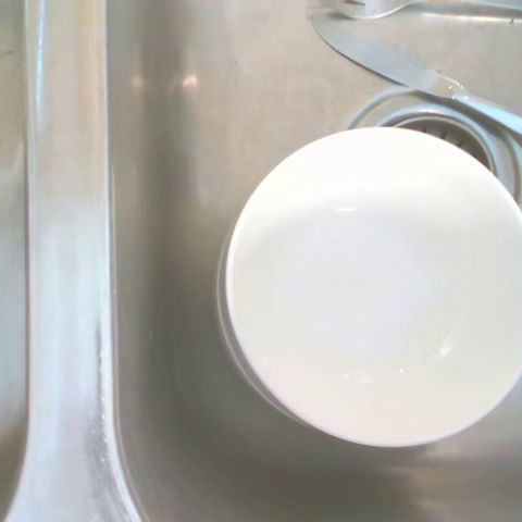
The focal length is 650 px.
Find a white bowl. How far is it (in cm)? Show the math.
Position in the image: (378, 285)
Edges: (375, 127), (375, 445)
Apparent size = 445 - 127 = 318 px
Physical size ≈ 14.3 cm
Distance = focal length · physical size / apparent size = 650 · 14.3 / 318 = 29.2 cm
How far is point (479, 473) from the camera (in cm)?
38.3
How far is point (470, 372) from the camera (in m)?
0.304
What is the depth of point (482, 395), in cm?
29.9
